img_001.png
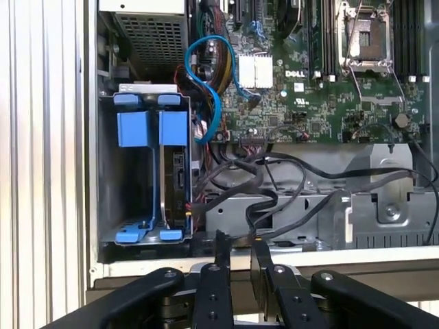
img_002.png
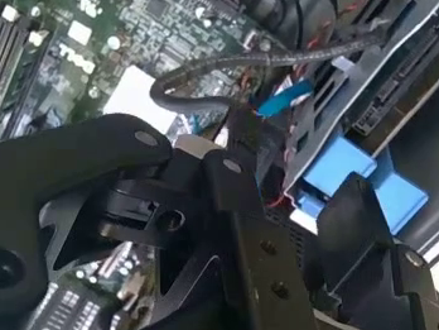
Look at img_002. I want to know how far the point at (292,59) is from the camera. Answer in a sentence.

Seen from the camera, the point at (292,59) lies at a depth of 21.8 centimeters.

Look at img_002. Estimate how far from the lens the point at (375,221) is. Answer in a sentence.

Relative to the camera, the point at (375,221) sits at a depth of 12.7 centimeters.

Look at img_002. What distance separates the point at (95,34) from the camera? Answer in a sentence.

In camera coordinates, the point at (95,34) has a depth of 35.1 centimeters.

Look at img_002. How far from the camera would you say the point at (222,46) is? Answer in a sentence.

The point at (222,46) is at a depth of 33.8 centimeters.

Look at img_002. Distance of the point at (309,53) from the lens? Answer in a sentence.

The point at (309,53) lies at roughly 21.6 centimeters from the camera.

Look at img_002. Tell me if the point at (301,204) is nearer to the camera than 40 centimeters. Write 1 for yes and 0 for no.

1

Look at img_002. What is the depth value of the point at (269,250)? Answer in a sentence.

The point at (269,250) is at a depth of 8.9 centimeters.

